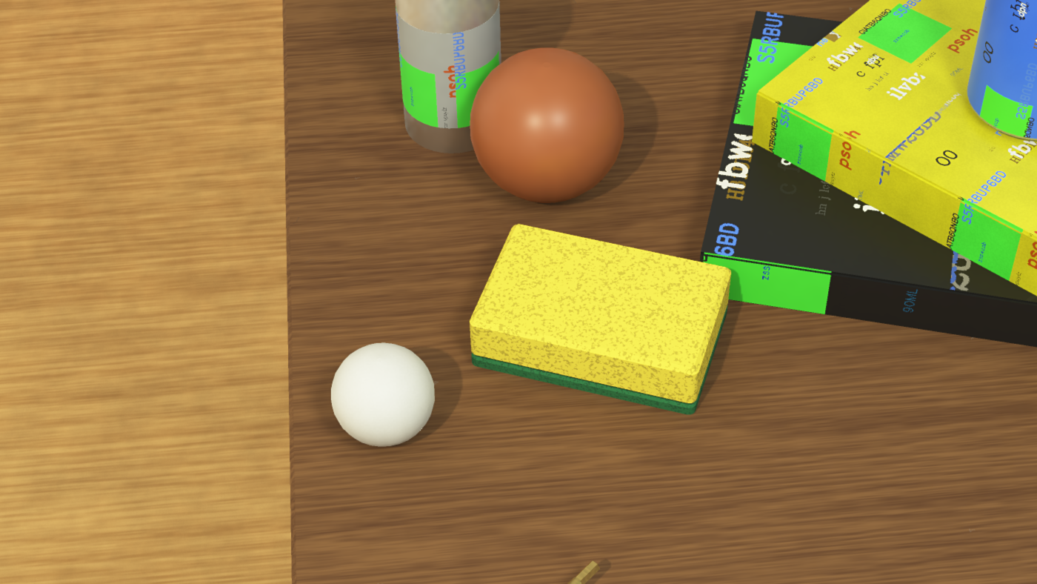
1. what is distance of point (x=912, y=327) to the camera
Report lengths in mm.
742 mm
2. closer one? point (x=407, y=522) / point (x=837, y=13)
point (x=407, y=522)
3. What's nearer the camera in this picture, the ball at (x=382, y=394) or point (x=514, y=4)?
the ball at (x=382, y=394)
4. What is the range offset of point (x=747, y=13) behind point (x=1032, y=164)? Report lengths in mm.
156 mm
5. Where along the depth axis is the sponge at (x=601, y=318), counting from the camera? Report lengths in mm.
712 mm
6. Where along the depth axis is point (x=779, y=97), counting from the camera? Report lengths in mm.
763 mm
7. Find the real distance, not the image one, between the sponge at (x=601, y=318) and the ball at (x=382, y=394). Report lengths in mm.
95 mm
